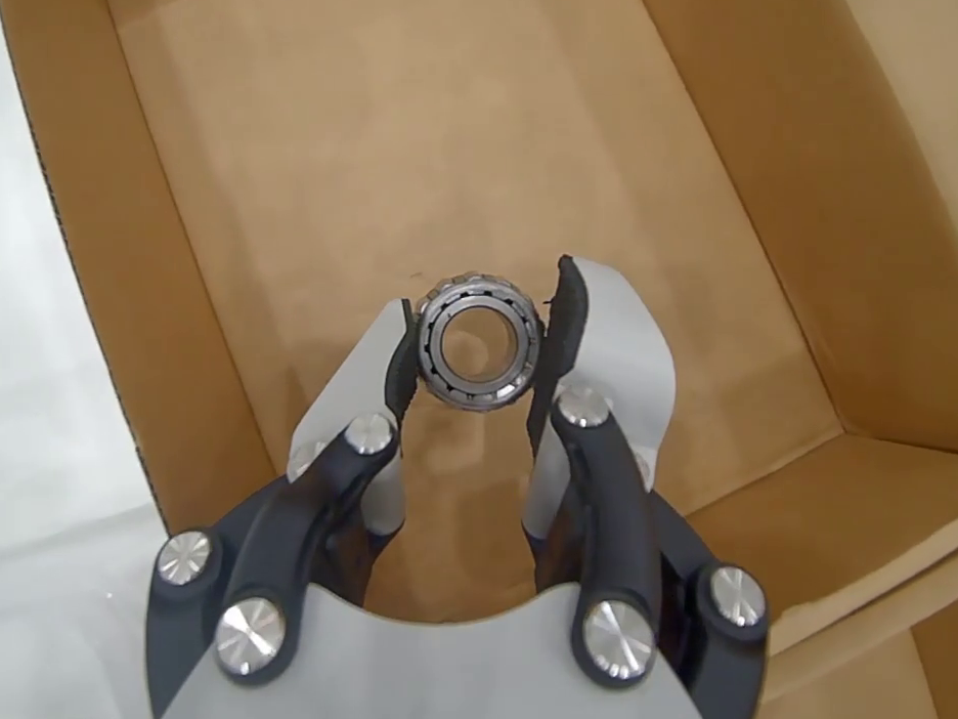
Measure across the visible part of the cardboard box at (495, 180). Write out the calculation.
True size ≈ 21.2 cm
Endpoints: (93, 319), (870, 52)
Size in the image = √((870 − 93)² + (319 − 52)²) = 822 px
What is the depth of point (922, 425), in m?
0.140
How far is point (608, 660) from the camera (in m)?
0.054
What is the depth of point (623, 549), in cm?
6.6
